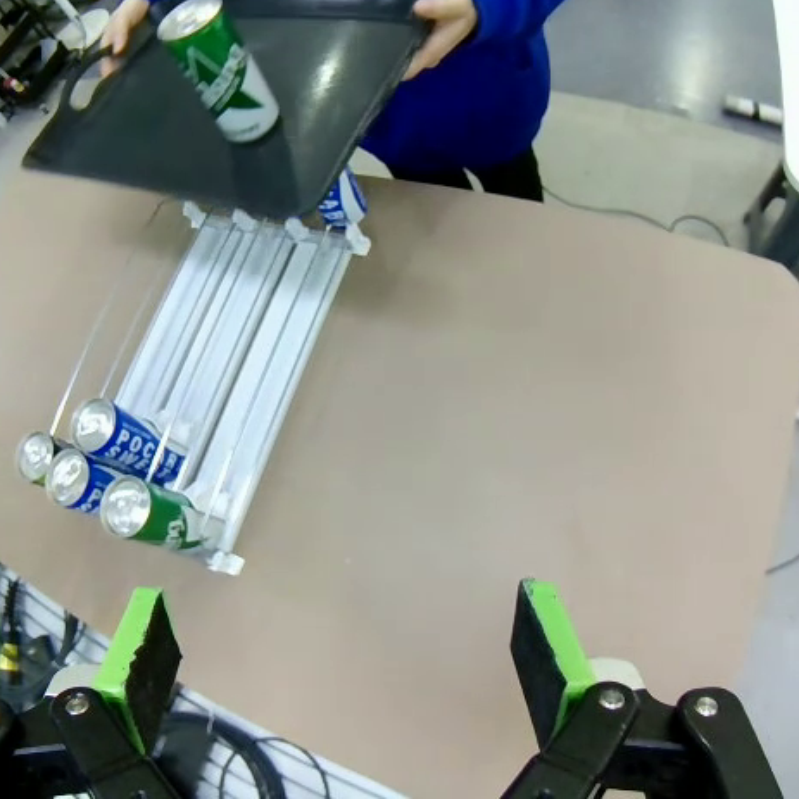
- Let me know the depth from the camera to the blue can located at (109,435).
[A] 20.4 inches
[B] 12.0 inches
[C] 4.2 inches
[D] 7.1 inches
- [A] 20.4 inches
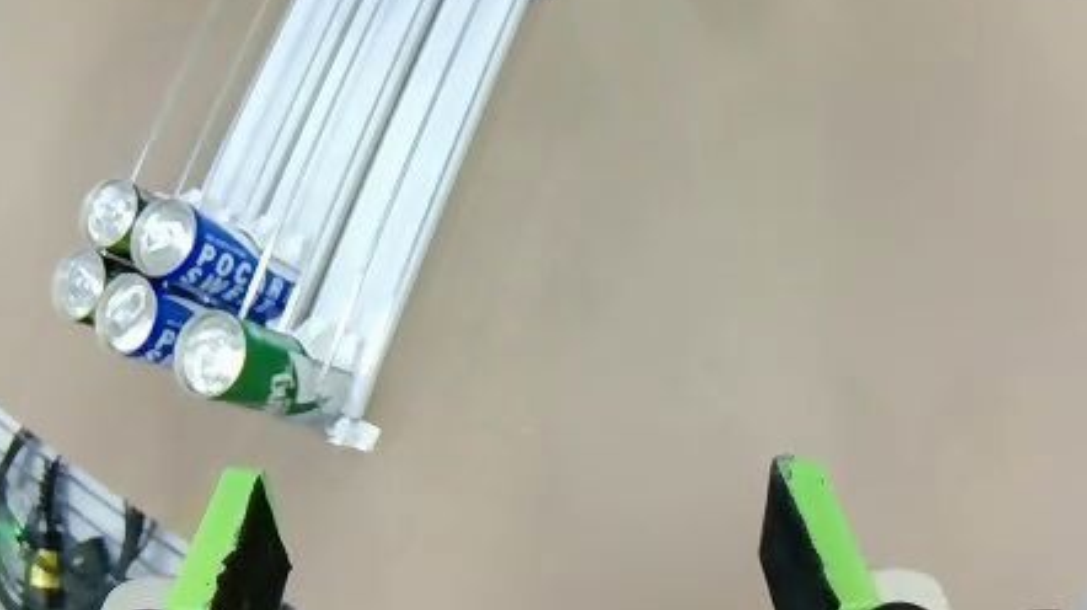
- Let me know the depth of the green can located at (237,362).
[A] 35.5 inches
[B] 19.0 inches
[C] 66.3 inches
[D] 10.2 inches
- [B] 19.0 inches
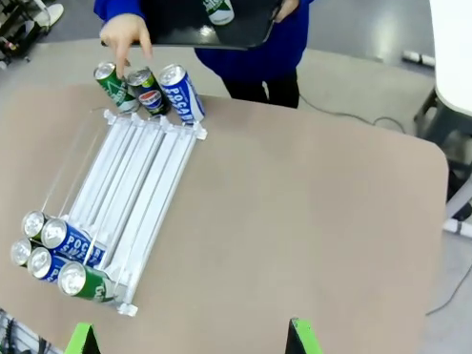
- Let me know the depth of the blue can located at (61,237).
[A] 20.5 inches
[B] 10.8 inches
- [A] 20.5 inches
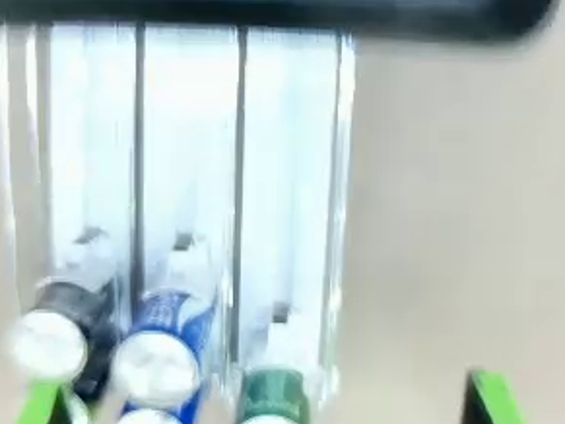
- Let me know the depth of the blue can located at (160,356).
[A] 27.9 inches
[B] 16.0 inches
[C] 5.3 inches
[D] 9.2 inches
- [B] 16.0 inches
